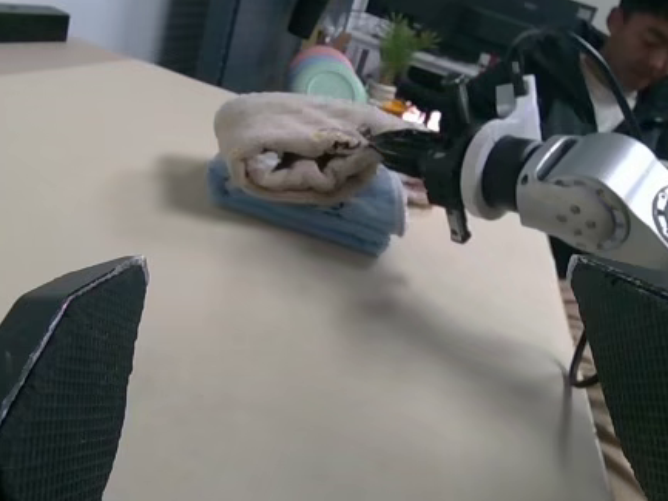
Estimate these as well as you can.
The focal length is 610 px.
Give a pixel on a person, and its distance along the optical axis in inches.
[659, 54], 40.0 inches

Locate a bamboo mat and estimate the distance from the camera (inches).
not in view

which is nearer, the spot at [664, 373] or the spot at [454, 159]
the spot at [664, 373]

